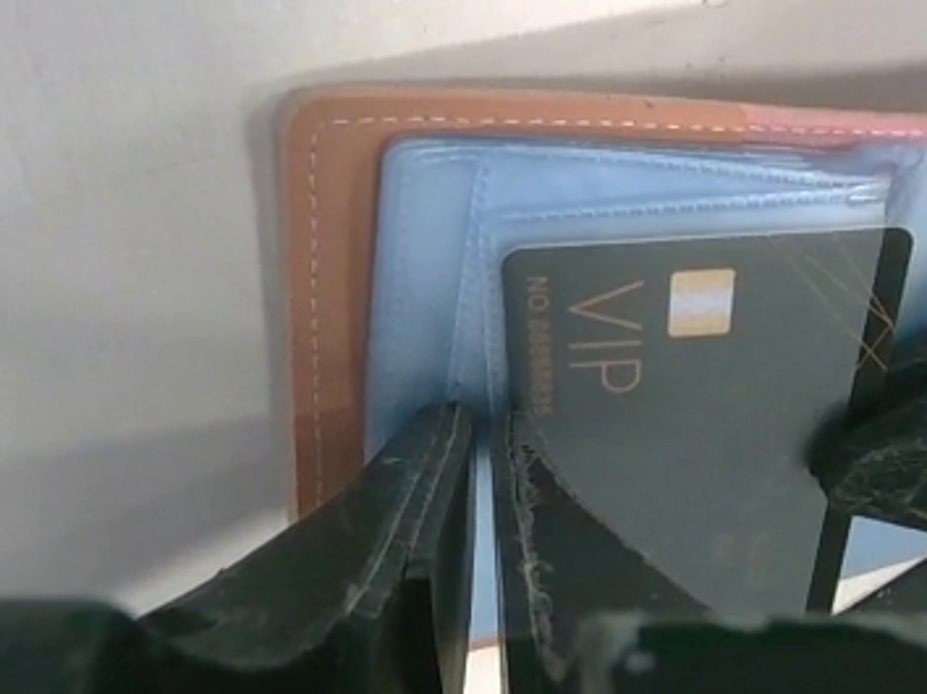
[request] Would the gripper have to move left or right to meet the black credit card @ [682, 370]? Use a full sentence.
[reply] From the hand's current position, the black credit card @ [682, 370] is to the right.
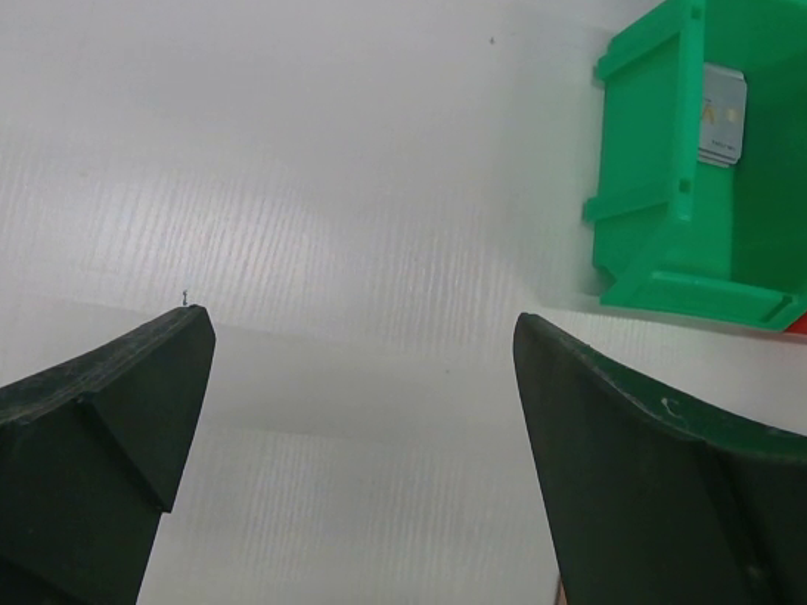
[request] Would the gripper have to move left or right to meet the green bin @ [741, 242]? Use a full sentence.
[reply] From the hand's current position, the green bin @ [741, 242] is to the right.
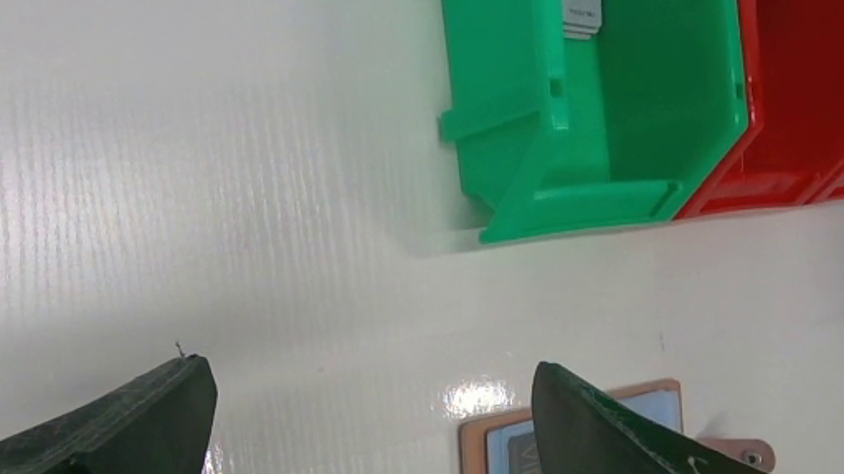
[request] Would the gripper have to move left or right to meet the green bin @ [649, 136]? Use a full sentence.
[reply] From the hand's current position, the green bin @ [649, 136] is to the right.
